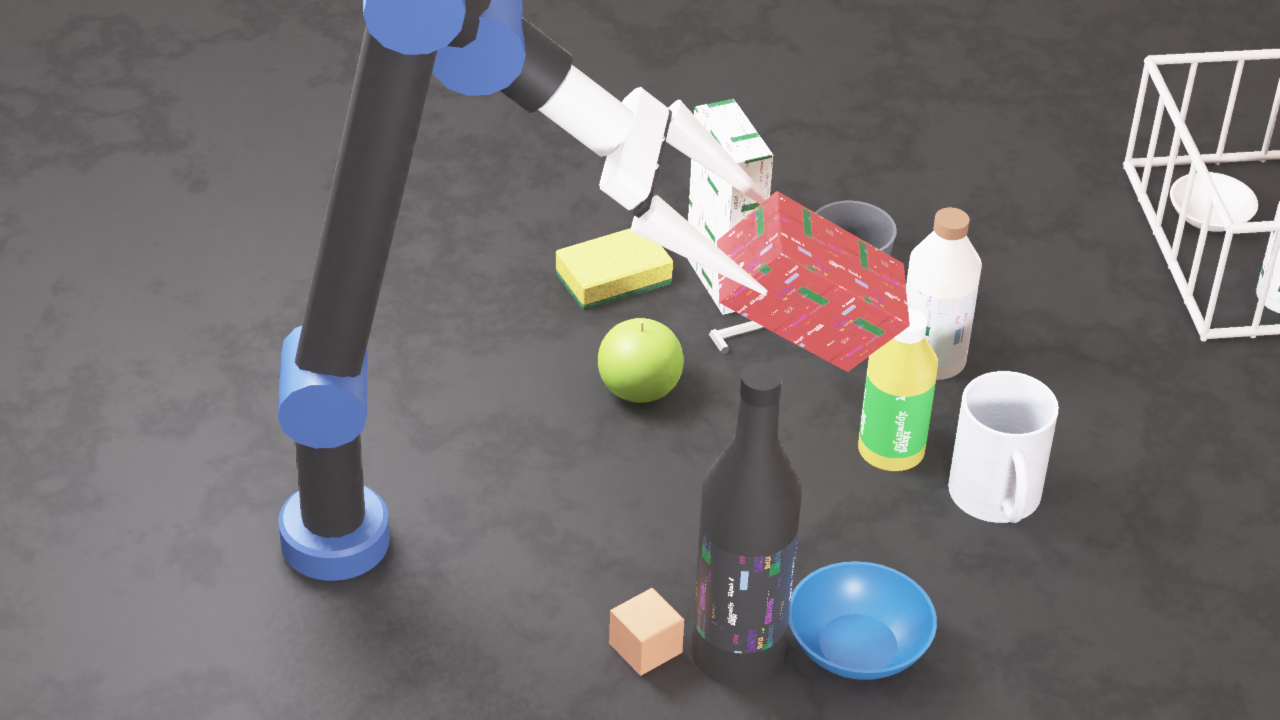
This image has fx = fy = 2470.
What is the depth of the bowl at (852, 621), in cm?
198.3
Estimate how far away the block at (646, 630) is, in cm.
205.3
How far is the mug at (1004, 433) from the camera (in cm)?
209.1
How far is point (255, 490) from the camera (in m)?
2.122
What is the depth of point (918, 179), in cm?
247.5
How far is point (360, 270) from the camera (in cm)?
184.7
